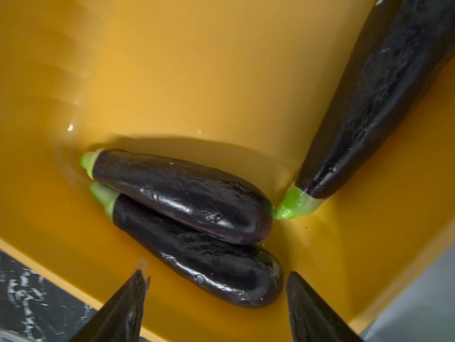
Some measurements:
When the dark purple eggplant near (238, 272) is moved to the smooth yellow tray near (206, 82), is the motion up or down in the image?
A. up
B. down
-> A
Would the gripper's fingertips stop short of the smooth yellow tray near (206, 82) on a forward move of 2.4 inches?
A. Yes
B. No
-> A
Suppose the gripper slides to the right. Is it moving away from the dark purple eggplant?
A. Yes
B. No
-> B
